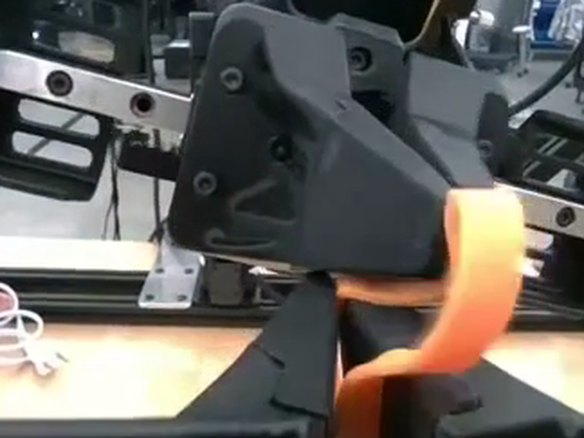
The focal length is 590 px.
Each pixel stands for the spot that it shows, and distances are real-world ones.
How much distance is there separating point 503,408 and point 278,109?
8.5cm

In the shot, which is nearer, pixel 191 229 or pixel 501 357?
pixel 191 229

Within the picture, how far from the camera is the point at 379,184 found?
96 millimetres

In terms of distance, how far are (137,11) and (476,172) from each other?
9.0 cm

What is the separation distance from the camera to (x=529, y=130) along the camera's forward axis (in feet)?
0.54

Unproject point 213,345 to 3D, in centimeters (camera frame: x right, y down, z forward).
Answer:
(-7.2, 11.4, 53.5)

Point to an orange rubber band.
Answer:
(473,285)

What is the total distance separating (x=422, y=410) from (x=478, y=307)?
0.51 inches

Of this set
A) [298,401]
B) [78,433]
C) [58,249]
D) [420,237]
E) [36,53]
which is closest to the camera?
[78,433]

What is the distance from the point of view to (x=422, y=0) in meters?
0.16

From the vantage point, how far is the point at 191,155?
131 mm

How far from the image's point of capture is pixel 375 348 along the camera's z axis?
0.08 m

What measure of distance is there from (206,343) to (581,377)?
330mm

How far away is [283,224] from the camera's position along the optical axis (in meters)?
0.13

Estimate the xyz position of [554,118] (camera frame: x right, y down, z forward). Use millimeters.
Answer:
(74, -29, 165)

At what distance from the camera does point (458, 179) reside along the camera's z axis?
0.09m

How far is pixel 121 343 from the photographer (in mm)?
530

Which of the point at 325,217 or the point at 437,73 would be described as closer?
the point at 325,217
